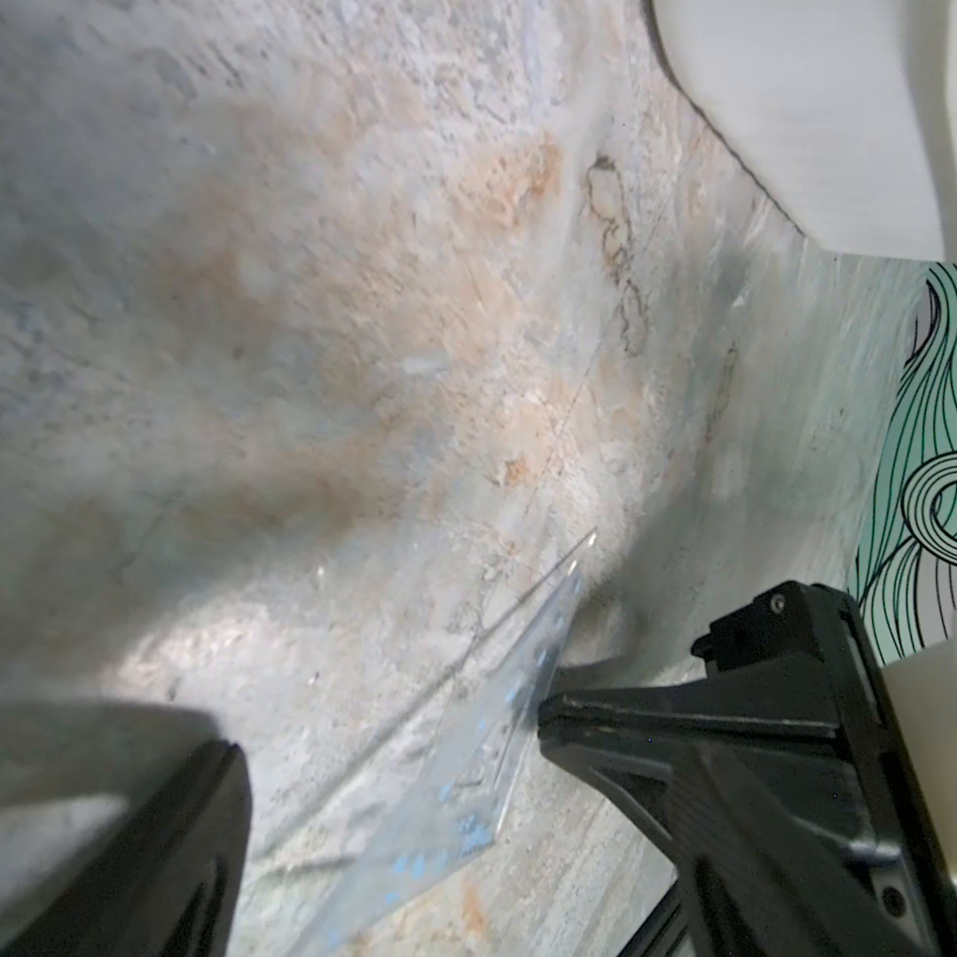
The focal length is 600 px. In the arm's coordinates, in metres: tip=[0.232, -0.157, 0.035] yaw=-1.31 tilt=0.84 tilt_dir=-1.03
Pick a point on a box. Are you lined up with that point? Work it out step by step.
Box: at (818, 77)
Going straight down, the gripper lands at: (345, 687)
Error right in the picture ≈ 0.102 m
Error up in the picture ≈ 0.109 m
Picture right, in the arm's axes = (cos(yaw), sin(yaw)) = (cos(-1.31), sin(-1.31)) = (0.258, -0.966)
Picture up, in the arm's axes = (-sin(yaw), cos(yaw)) = (0.966, 0.258)
Move = error right · picture right + error up · picture up = 0.102 · (0.258, -0.966) + 0.109 · (0.966, 0.258) = (0.132, -0.070) m
Target = tip + move = (0.232, -0.157) + (0.132, -0.070) = (0.364, -0.227) m
Distance to move = √(0.132² + (-0.070)²) = 0.149 m
Lined up (within 0.02 m)? 0.149 ≥ 0.02, so no
